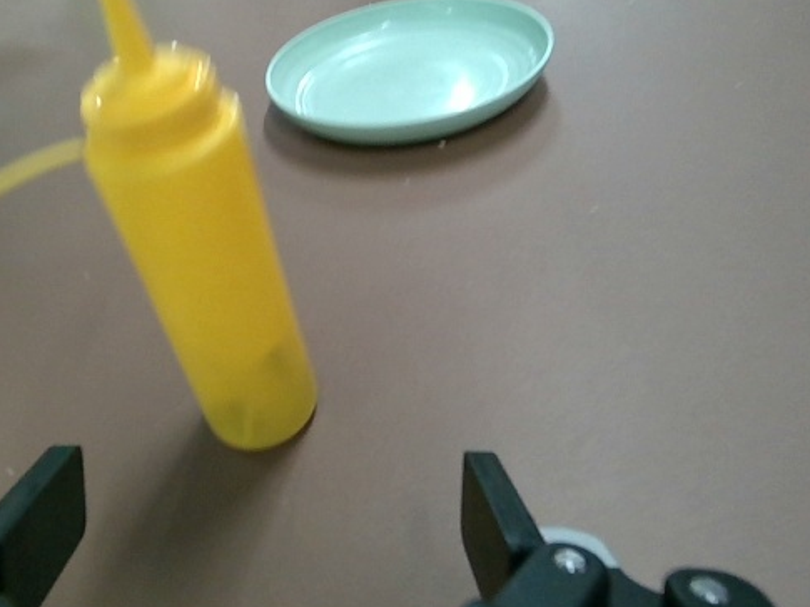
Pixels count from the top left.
- How far the fingers are from the mint green plate at <411, 67>? [millimetres] Tell me briefly.
- Roughly 362 mm.
- Where is the yellow squeeze bottle at <167, 154> left-right relative to the gripper fingers, and how far? [millimetres] Tell me briefly.
- That's 30 mm to the left.
- Point the gripper at the yellow squeeze bottle at <167, 154>: going by the camera picture, up or down? Tell me briefly.
- It's up.
- How far does the TCP still need to travel forward to reach the level of the yellow squeeze bottle at <167, 154>? [millimetres] Tell me briefly.
- Roughly 17 mm.
